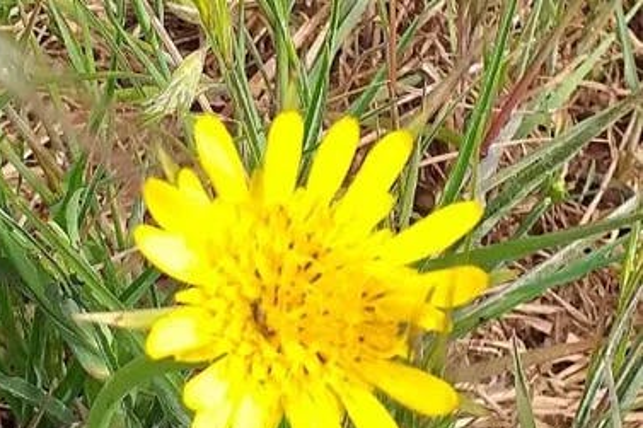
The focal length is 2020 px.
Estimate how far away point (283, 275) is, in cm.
23.1
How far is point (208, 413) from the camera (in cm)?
22.4
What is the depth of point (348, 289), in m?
0.231
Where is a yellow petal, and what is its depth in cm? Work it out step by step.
Position in the image: (434, 232)
Edge pixels: (384, 258), (481, 207)
Apparent size = √((481 − 384)² + (258 − 207)²) = 110 px
Actual size ≈ 1.3 cm
Depth = focal length × actual size / apparent size = 2020 × 1.3 / 110 = 23.9 cm
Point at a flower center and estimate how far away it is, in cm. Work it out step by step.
Position in the image: (301, 289)
Edge pixels: (215, 229), (391, 355)
Apparent size = √((391 − 215)² + (355 − 229)²) = 216 px
Actual size ≈ 2.5 cm
Depth = focal length × actual size / apparent size = 2020 × 2.5 / 216 = 23.4 cm
